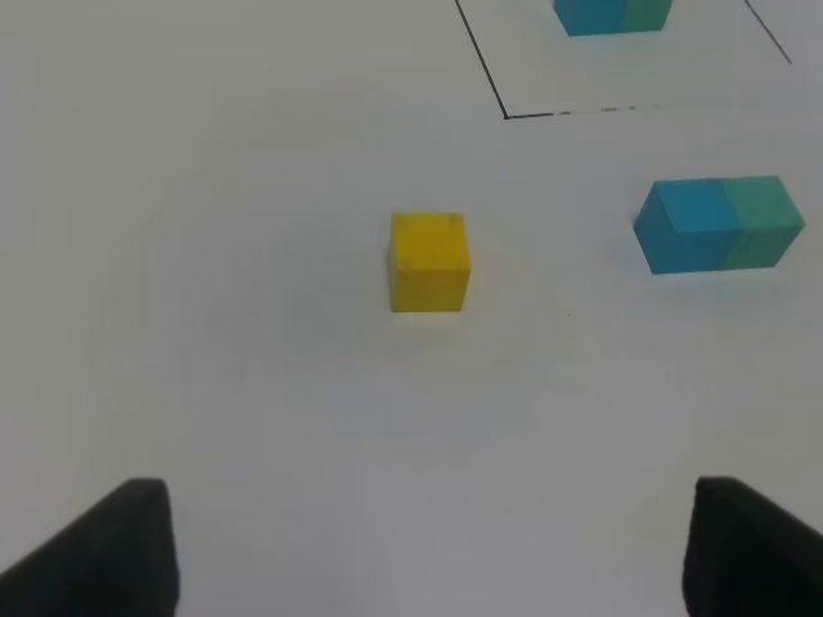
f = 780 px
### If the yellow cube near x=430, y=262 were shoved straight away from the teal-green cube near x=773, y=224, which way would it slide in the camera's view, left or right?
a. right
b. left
b

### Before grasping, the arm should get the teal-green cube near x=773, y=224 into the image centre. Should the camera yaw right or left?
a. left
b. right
b

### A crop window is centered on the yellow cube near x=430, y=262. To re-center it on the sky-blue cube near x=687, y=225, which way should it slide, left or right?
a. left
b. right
b

